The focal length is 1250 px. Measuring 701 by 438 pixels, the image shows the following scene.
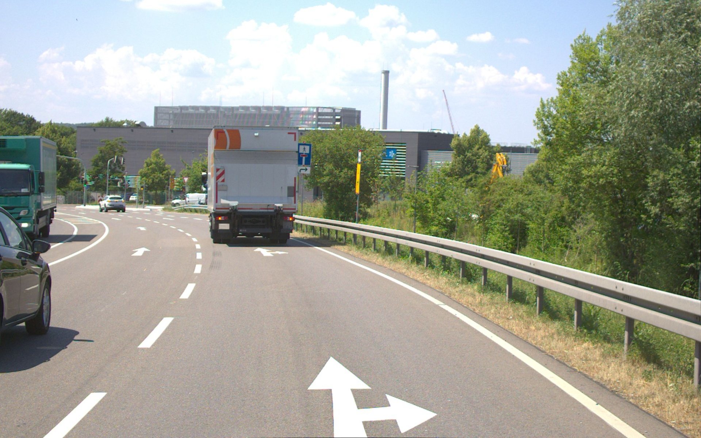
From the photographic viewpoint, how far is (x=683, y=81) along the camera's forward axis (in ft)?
124

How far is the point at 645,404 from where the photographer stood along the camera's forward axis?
31.1 feet

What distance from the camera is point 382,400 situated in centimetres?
936

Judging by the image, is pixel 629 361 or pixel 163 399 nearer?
pixel 163 399

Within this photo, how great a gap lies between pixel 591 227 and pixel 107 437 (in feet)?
157

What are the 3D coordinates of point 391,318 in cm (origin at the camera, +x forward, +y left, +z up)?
(1563, -54, -129)

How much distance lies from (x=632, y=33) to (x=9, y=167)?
20.3 m

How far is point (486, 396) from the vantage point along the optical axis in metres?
9.70

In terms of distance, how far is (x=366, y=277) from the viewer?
922 inches

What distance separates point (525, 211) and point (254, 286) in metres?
40.9

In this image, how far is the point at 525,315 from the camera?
1599cm

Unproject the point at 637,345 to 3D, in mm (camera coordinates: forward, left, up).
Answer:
(11549, -2673, -1198)

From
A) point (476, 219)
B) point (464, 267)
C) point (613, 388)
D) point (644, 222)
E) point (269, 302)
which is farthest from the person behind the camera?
point (476, 219)

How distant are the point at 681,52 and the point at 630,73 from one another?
1.59m

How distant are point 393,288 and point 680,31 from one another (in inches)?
886

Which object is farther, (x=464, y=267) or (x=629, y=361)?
(x=464, y=267)

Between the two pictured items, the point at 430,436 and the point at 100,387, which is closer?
the point at 430,436

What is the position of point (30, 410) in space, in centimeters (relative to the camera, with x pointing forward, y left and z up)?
(893, 226, -139)

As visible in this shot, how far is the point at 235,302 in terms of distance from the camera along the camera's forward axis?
58.4ft

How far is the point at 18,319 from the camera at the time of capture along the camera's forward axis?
11.5 metres

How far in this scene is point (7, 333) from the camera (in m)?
11.4

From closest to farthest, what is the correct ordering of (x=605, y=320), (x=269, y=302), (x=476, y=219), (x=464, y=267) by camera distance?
(x=605, y=320)
(x=269, y=302)
(x=464, y=267)
(x=476, y=219)

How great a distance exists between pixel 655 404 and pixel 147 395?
151 inches
